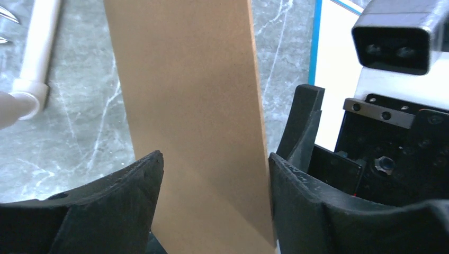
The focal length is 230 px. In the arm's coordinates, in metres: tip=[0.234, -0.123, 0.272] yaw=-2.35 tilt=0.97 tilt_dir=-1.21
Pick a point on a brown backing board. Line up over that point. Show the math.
Brown backing board: at (206, 152)
Going straight down, the gripper lands at: (205, 152)
Offset right in the picture ≈ 0.004 m
Offset up in the picture ≈ -0.001 m
Picture right, in the arm's axes = (cos(yaw), sin(yaw)) = (cos(-2.35), sin(-2.35)) = (-0.703, -0.711)
Picture up, in the arm's axes = (-sin(yaw), cos(yaw)) = (0.711, -0.703)
Move = offset right × picture right + offset up × picture up = 0.004 × (-0.703, -0.711) + (-0.001) × (0.711, -0.703) = (-0.004, -0.002) m
Goal = tip + move = (0.234, -0.123) + (-0.004, -0.002) = (0.230, -0.125) m
Distance to move = √((-0.004)² + (-0.002)²) = 0.004 m
Already lined up (within 0.02 m)? 0.004 < 0.02, so yes
